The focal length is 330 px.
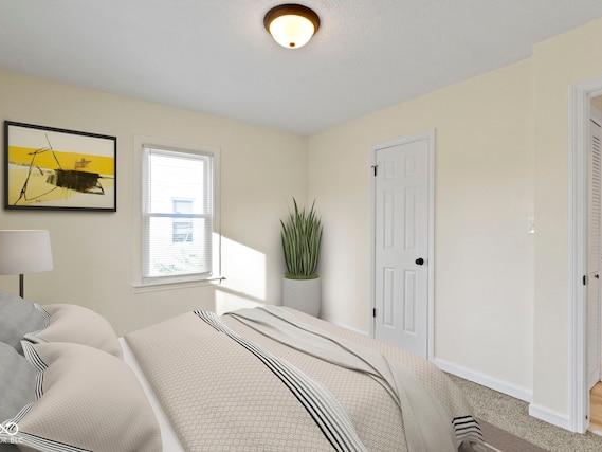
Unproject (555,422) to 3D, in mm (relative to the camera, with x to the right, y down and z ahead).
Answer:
(1622, 1251, 2047)

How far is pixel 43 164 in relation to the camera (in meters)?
2.91

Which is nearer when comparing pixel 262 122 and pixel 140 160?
pixel 140 160

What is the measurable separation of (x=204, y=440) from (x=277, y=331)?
3.02 feet

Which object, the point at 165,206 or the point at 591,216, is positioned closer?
the point at 591,216

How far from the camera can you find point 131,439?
2.98 feet

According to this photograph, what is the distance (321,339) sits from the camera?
69.7 inches

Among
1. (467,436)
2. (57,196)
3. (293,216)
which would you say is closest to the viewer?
(467,436)

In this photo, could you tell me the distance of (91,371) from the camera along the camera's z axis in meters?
1.07

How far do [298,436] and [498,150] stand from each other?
2525 millimetres

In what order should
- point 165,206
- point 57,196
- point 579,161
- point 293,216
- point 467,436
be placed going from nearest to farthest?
point 467,436 → point 579,161 → point 57,196 → point 165,206 → point 293,216

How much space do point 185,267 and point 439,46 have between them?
3.09m

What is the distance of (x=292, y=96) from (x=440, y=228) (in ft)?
6.10

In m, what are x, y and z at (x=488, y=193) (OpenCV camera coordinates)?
(1.52, -0.27, 2.63)

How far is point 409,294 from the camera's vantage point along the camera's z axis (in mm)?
3239

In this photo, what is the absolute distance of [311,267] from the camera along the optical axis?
165 inches

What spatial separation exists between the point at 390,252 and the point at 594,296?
165 cm

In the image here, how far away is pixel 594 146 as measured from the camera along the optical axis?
7.83ft

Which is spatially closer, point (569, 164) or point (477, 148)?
point (569, 164)

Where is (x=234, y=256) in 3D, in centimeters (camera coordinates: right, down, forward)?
(-77, 36, 391)

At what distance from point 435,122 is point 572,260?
1607 millimetres

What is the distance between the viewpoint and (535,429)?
2026mm

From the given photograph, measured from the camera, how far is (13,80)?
9.13 ft
